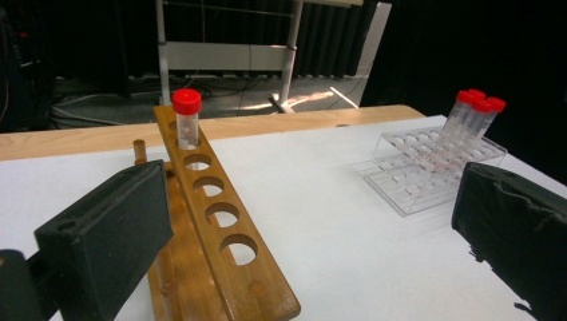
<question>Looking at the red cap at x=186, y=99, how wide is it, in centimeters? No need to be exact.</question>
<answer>2 centimeters</answer>
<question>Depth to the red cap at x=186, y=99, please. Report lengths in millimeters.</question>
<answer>217 millimeters</answer>
